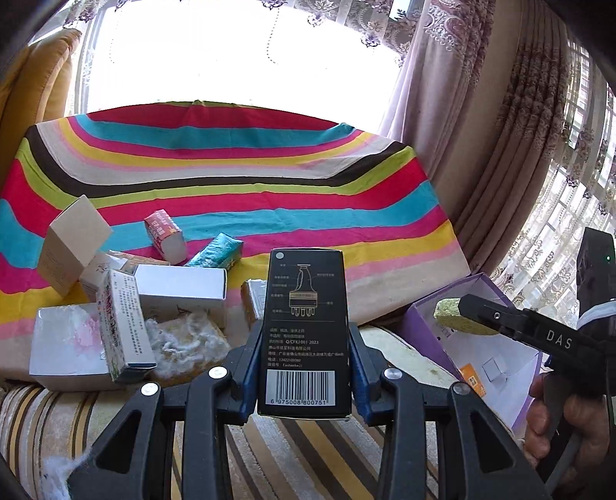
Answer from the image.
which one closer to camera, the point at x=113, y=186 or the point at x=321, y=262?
The point at x=321, y=262.
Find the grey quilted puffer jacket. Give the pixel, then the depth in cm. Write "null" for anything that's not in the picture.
null
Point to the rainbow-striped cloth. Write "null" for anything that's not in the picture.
x=231, y=185
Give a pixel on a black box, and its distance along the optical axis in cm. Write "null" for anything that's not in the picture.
x=304, y=331, 9.7 cm
